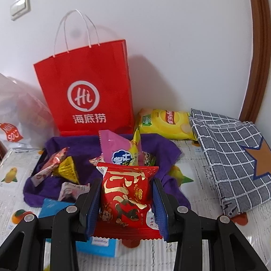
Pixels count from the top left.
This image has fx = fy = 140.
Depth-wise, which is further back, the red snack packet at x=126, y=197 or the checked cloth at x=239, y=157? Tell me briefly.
The checked cloth, by depth.

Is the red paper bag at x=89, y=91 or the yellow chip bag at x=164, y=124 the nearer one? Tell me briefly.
the red paper bag

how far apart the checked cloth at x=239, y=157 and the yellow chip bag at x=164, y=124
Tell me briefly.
Looks like 9.6 in.

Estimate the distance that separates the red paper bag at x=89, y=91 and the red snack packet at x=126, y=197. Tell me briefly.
Estimated: 11.3 in.

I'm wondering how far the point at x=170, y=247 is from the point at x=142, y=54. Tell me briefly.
Close to 18.8 in.

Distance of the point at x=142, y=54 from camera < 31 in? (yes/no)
yes

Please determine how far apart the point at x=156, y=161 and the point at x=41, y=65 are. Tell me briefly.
Just about 14.3 in.

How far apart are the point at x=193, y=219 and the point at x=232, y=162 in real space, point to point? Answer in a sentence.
I get 13.0 in.

